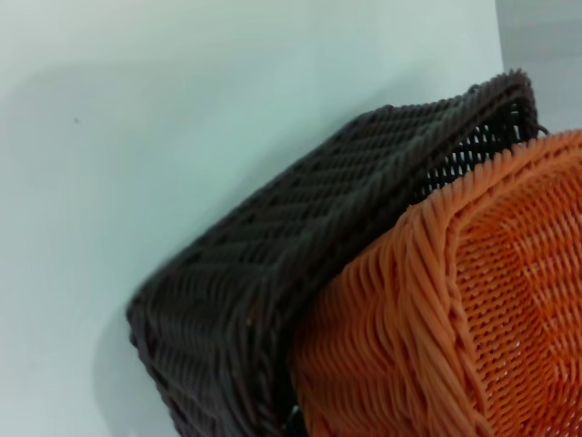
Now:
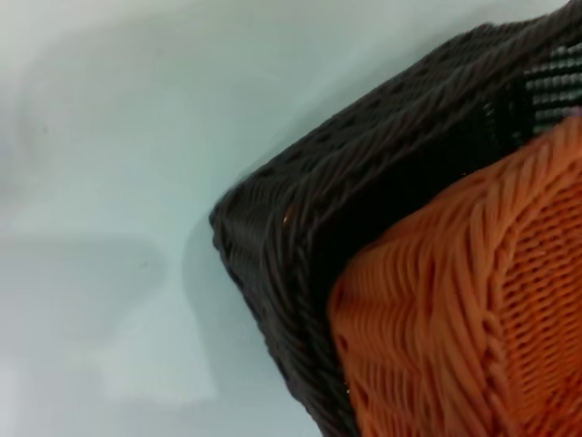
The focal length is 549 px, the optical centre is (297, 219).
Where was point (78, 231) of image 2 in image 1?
out of view
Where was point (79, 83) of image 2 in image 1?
out of view
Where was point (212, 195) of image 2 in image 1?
[127, 284]
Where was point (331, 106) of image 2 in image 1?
[250, 185]
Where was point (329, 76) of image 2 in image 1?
[249, 154]
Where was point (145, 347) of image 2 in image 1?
out of view
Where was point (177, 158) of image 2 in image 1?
[90, 245]
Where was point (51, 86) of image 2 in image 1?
out of view
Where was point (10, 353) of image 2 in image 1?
out of view
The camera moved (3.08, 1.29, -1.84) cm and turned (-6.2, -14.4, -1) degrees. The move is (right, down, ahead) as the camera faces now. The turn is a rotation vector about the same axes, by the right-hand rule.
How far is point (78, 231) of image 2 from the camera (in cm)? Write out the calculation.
Same point in image 1: out of view, so can't triangulate
Estimated depth ~ 24.0 cm
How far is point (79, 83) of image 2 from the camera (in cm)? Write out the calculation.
Same point in image 1: out of view, so can't triangulate
Estimated depth ~ 23.0 cm
